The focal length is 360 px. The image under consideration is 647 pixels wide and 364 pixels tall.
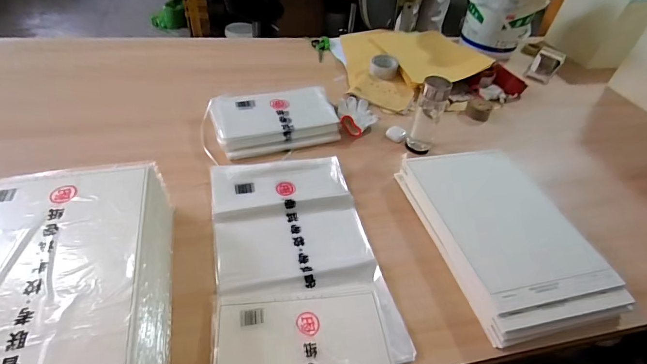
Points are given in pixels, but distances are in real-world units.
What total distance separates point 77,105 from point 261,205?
25.61 inches

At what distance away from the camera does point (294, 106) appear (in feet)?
3.037

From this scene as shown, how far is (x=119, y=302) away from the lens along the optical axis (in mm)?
452

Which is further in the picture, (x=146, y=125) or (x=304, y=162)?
(x=146, y=125)

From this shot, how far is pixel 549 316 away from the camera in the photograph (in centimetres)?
59.1

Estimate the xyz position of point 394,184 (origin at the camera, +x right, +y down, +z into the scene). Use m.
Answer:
(0.160, 0.005, 0.818)

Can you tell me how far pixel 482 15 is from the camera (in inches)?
49.02

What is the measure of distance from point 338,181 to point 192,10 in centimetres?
224.6

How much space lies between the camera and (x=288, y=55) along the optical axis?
1.257 meters

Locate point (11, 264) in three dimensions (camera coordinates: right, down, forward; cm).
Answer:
(-41.2, 10.8, 47.7)

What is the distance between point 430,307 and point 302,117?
20.93 inches

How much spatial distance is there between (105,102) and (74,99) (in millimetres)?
72

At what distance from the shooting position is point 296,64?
4.016ft

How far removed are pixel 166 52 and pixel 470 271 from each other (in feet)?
3.369

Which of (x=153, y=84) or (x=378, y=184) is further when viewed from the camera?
(x=153, y=84)

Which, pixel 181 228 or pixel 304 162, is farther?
pixel 304 162

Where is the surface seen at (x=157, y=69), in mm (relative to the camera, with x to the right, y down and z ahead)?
(-496, -338, 1080)

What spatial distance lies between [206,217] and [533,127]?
34.48 inches

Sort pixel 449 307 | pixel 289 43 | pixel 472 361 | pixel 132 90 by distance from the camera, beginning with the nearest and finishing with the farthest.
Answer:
pixel 472 361 → pixel 449 307 → pixel 132 90 → pixel 289 43

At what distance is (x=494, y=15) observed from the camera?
1213 millimetres

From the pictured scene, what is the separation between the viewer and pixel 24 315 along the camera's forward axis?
43.1cm

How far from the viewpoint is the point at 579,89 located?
1228 mm

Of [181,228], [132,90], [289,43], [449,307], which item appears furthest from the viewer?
[289,43]
